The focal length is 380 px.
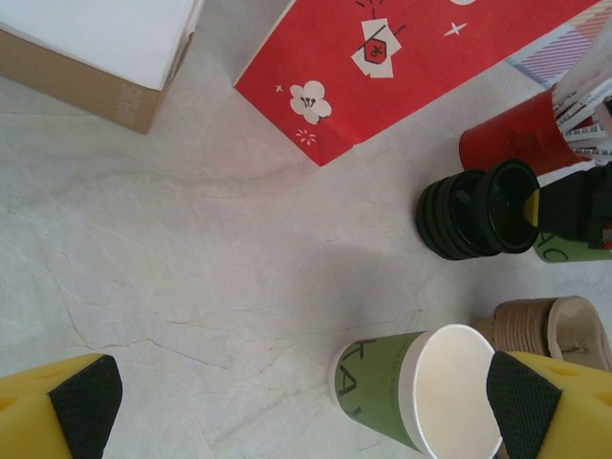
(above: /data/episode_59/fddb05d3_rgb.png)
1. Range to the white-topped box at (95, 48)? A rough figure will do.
220 mm
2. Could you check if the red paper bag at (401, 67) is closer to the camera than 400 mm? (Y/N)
Y
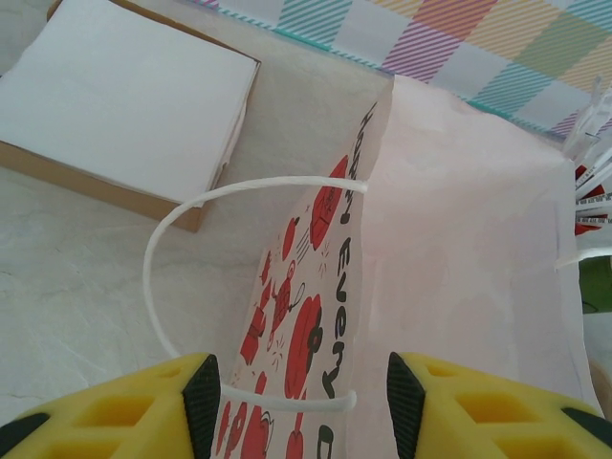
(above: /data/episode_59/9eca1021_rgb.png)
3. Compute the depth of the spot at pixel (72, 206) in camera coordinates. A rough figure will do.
362 mm
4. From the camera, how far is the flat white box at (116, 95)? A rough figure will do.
358 mm
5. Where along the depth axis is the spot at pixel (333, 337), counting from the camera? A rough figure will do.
138 mm
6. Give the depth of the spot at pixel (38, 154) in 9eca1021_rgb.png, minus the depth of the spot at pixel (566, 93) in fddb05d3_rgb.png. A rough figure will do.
-63 mm
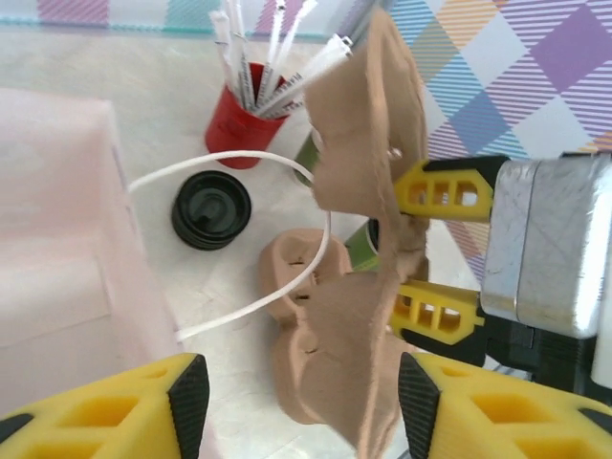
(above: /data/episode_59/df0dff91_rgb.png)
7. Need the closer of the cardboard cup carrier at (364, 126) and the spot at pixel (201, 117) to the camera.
the cardboard cup carrier at (364, 126)
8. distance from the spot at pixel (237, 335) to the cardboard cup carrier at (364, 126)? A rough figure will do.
362 mm
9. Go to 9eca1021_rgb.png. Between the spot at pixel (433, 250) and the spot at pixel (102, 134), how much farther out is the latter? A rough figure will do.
48 mm
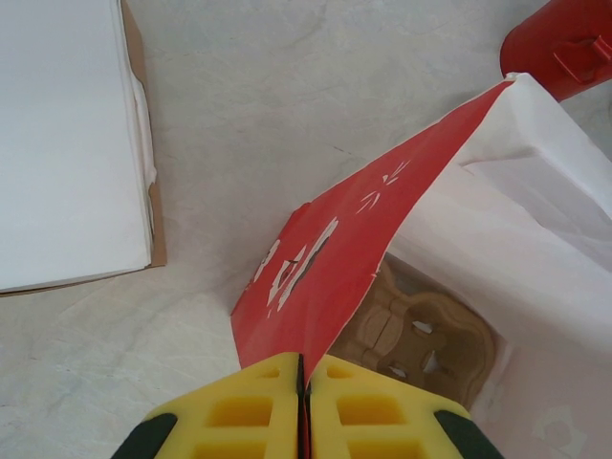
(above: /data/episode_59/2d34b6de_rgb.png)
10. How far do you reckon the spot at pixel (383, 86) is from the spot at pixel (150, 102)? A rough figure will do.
216 mm
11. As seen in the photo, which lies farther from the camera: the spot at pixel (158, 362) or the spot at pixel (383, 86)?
the spot at pixel (383, 86)
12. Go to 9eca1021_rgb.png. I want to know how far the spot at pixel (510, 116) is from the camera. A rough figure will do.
669 mm
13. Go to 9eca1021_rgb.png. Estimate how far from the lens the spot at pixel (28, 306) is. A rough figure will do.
320 mm
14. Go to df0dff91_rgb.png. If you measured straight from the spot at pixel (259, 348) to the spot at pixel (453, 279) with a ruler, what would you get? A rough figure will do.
389 mm
